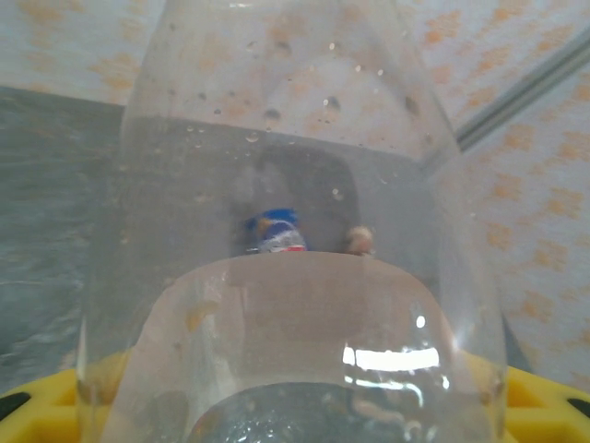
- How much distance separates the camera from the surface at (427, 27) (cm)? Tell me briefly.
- The surface at (427, 27) sits 46.1 cm from the camera.
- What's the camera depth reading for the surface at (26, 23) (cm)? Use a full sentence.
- The z-distance from the camera to the surface at (26, 23) is 31.9 cm.
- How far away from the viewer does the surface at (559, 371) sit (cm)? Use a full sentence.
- Measured from the camera, the surface at (559, 371) is 60.5 cm away.
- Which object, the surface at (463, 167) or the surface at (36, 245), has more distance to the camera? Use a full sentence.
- Given the surface at (463, 167) and the surface at (36, 245), the farther one from the lens is the surface at (463, 167).
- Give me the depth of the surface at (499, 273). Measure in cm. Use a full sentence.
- The distance between the lens and the surface at (499, 273) is 68.7 cm.
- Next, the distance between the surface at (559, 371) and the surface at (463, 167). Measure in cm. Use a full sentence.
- The distance of the surface at (559, 371) from the surface at (463, 167) is about 40.1 cm.
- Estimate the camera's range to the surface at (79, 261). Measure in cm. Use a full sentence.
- In this image, the depth of the surface at (79, 261) is roughly 31.1 cm.
